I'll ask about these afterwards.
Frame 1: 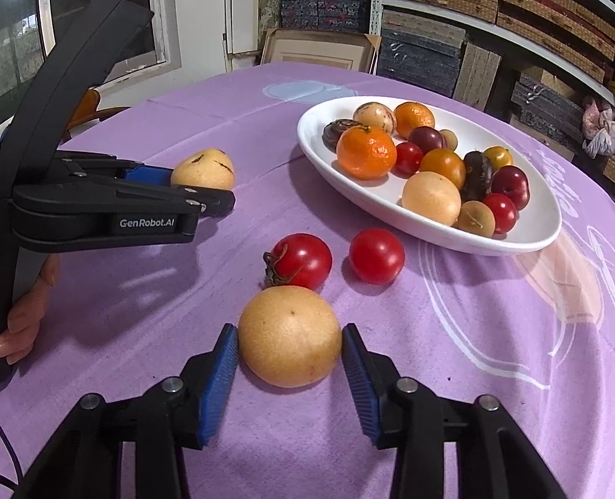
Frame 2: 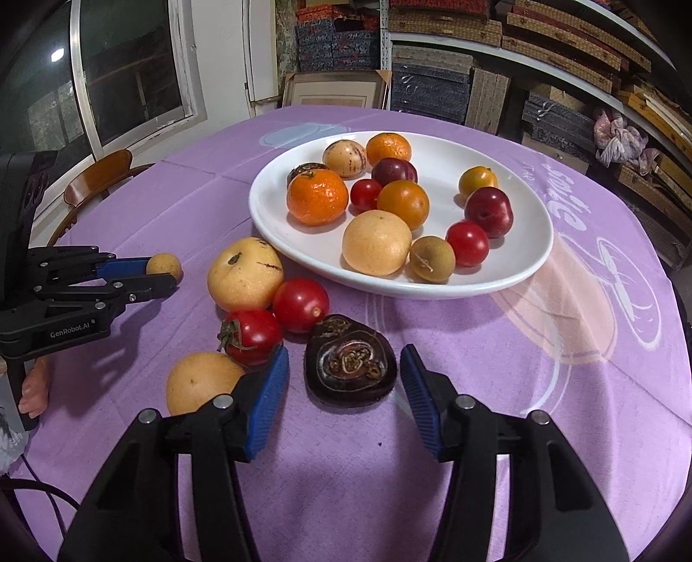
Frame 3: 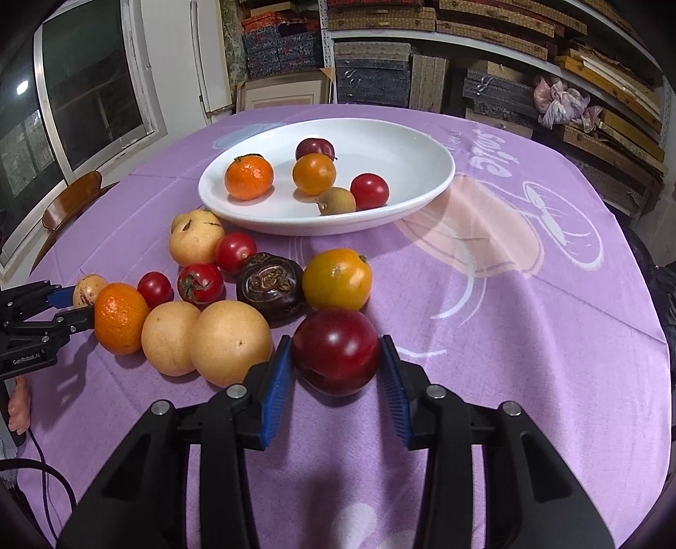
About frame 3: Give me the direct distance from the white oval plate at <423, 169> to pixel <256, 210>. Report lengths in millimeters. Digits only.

171

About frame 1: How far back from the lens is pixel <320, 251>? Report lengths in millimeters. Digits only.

139

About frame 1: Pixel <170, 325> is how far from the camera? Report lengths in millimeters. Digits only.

133

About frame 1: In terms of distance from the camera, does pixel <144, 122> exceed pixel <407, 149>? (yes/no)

Yes.

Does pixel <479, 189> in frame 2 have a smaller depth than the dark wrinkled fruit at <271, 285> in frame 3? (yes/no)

No.

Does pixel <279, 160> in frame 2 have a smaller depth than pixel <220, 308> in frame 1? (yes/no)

No.

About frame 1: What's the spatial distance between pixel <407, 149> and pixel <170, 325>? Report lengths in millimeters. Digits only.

214

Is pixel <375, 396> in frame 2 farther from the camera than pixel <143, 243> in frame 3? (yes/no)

No.

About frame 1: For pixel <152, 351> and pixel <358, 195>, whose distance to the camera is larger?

pixel <358, 195>

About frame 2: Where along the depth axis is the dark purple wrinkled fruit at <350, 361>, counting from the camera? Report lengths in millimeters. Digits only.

115

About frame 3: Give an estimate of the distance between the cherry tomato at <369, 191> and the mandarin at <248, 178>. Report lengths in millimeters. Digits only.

106

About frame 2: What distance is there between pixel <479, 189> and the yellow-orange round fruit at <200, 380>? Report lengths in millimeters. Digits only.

214

